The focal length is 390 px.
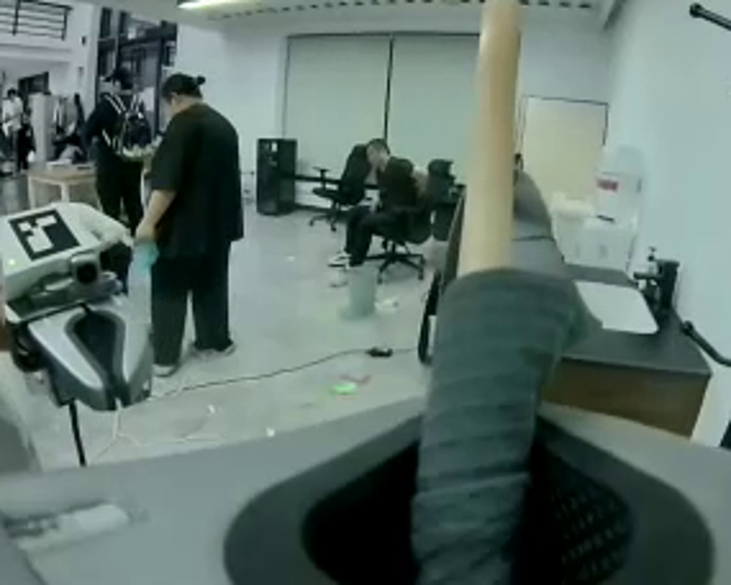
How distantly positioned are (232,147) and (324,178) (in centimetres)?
306.3

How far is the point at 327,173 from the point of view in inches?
195.05

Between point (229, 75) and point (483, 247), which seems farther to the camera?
point (229, 75)

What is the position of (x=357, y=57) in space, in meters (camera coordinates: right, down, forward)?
(-0.225, -2.822, 4.254)

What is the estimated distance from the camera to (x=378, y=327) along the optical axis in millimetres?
2643

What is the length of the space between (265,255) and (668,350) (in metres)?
3.544

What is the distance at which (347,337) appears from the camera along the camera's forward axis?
8.310 ft

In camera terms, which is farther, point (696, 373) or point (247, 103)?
point (247, 103)

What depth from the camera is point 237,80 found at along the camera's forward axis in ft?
16.454

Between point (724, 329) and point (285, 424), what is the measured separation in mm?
1737

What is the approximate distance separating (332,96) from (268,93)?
973mm

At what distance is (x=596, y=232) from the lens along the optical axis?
1.922 m

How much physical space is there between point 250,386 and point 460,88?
3668 millimetres

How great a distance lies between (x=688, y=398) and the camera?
841mm

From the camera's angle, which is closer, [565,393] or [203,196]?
[565,393]

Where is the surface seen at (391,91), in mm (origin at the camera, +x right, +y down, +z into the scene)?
(214, -2371, 4233)

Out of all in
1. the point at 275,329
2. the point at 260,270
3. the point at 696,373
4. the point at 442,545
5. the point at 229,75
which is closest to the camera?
the point at 442,545

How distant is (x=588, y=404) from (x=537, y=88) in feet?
12.167

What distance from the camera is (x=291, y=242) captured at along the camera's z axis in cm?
428.8

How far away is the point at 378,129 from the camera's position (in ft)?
14.734

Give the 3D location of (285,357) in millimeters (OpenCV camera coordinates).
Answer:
(-453, 373, 2325)

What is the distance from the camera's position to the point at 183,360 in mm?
2263

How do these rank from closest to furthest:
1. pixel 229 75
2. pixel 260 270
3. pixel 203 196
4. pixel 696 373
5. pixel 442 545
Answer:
pixel 442 545 → pixel 696 373 → pixel 203 196 → pixel 260 270 → pixel 229 75
